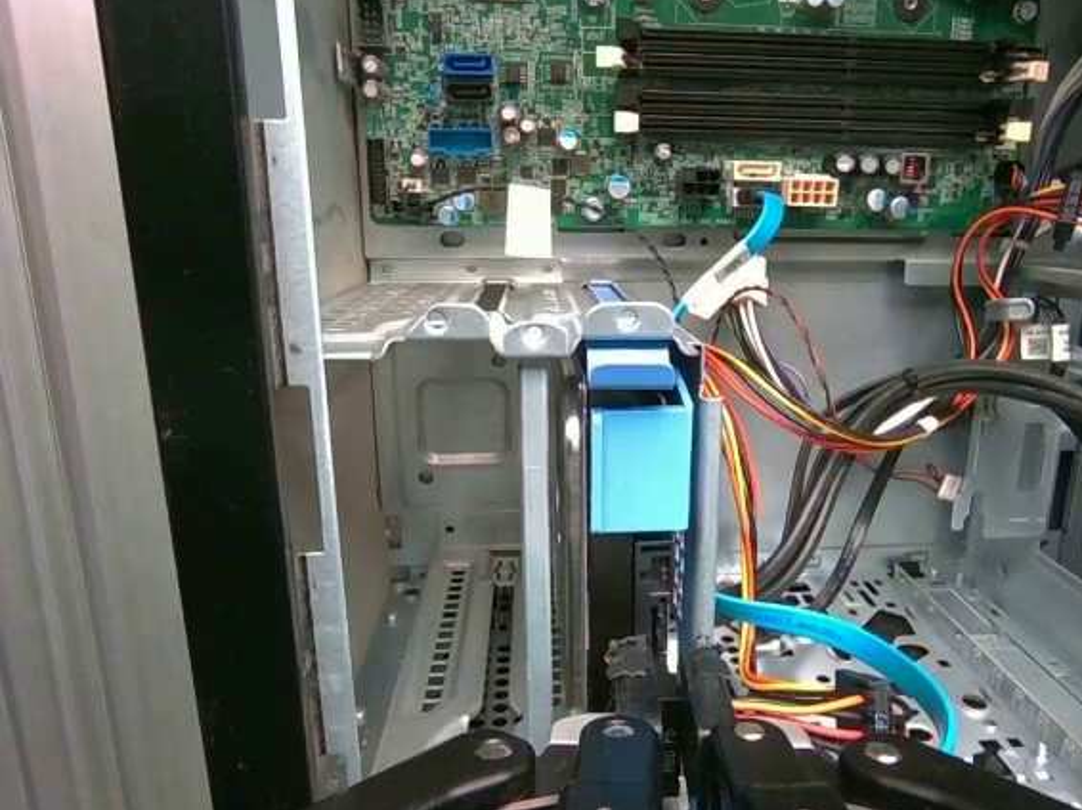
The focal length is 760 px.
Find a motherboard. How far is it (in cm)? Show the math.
Position in the image: (647, 75)
Opposite edges: (358, 84), (1029, 84)
Size in the image = 1029 - 358 = 671 px
Physical size ≈ 24.0 cm
Depth = focal length · physical size / size in the image = 760 · 24.0 / 671 = 27.2 cm
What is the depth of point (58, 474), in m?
0.300
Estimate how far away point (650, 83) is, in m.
0.262
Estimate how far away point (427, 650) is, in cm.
24.5
